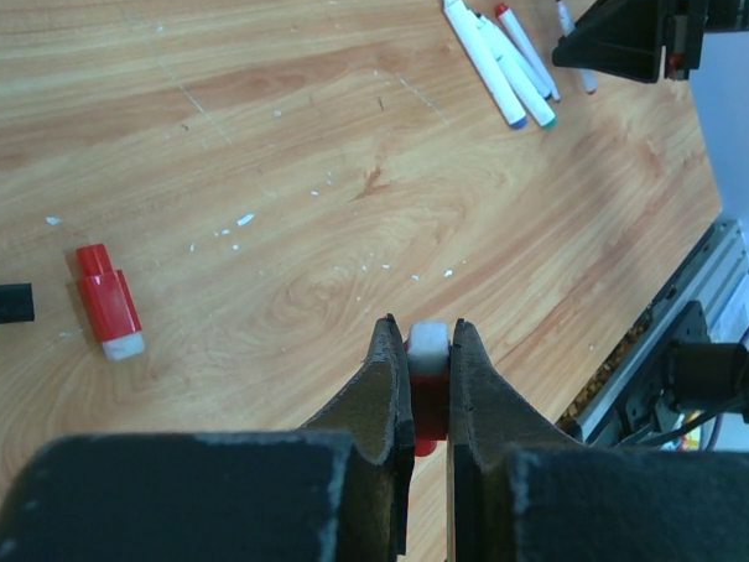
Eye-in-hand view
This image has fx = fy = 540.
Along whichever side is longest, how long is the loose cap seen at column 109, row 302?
4.1cm
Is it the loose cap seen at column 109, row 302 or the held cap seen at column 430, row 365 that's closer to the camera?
The held cap
